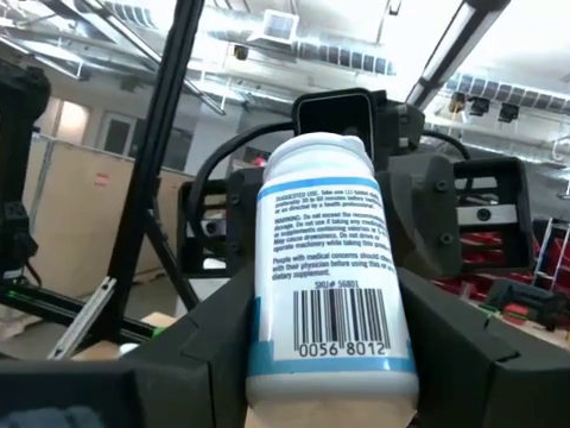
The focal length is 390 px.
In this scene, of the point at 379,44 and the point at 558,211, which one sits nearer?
the point at 379,44

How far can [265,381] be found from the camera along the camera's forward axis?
0.08m

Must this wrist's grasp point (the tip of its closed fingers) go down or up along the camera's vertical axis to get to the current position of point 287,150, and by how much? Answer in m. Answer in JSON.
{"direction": "up", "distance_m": 0.038}

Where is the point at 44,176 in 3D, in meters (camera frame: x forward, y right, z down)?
(1.933, -1.219, -0.189)

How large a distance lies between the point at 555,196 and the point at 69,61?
238.56 inches

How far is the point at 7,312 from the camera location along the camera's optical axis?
1997 mm

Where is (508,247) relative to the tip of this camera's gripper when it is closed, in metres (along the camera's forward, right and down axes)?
(0.086, 0.104, -0.002)

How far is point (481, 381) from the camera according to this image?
6.1 centimetres

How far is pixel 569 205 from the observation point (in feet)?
14.59

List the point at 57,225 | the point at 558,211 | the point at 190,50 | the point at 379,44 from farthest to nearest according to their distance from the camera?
1. the point at 558,211
2. the point at 379,44
3. the point at 57,225
4. the point at 190,50

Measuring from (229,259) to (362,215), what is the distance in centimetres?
12.1

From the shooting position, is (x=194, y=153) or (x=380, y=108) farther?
(x=194, y=153)

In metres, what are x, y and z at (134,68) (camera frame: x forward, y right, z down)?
(4.764, -1.870, -1.809)

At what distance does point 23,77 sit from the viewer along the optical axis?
650 mm

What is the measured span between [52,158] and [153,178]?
5.426 feet

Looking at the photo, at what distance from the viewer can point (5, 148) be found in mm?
657

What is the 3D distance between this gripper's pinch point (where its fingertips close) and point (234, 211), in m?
0.10

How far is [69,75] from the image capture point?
470.8 cm

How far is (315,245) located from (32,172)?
222.7 centimetres

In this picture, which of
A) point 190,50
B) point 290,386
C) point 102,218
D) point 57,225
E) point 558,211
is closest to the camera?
point 290,386

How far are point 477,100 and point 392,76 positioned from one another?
1.07 metres

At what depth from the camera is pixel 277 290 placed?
0.09 m

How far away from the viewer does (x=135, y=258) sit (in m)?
0.65

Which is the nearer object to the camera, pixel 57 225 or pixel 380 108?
pixel 380 108

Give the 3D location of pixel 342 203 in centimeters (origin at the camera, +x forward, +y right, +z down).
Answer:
(9.7, 1.4, -0.3)

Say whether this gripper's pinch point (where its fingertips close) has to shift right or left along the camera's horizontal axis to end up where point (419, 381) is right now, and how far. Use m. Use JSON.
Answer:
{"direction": "right", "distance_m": 0.018}
